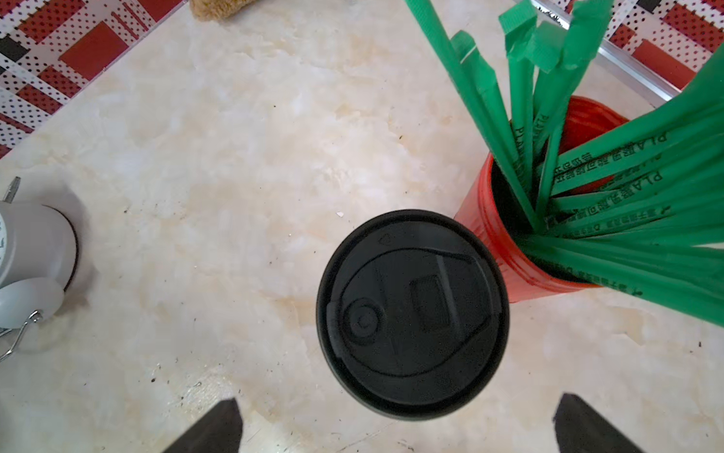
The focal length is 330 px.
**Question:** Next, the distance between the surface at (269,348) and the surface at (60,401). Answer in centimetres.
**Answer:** 20.1 centimetres

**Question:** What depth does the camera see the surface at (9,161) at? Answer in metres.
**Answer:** 0.403 metres

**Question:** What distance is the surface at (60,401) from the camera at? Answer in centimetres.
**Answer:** 33.1 centimetres

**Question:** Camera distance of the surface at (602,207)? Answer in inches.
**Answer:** 7.4 inches

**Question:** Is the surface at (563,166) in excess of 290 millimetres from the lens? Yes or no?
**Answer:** No

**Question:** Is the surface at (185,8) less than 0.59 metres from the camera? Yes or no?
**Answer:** Yes

